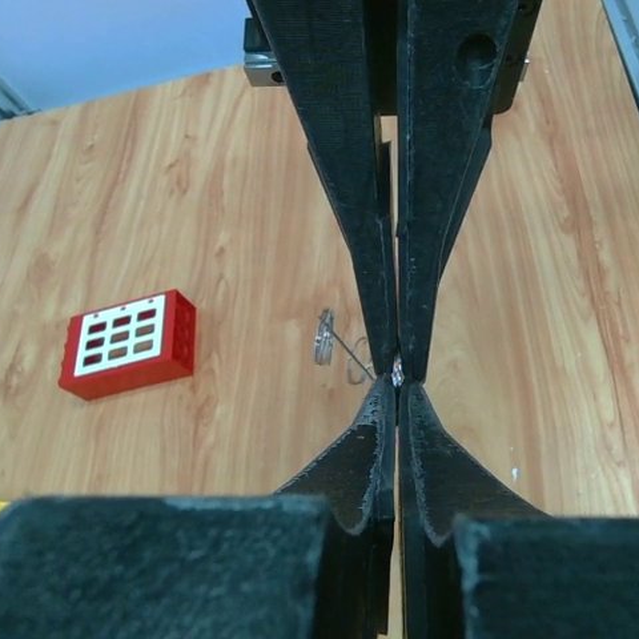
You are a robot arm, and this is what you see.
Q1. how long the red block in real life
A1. It's about 10.4 centimeters long.

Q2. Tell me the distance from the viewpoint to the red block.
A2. The camera is 43.6 centimeters from the red block.

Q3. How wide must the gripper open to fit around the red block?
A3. Around 6.9 centimeters across.

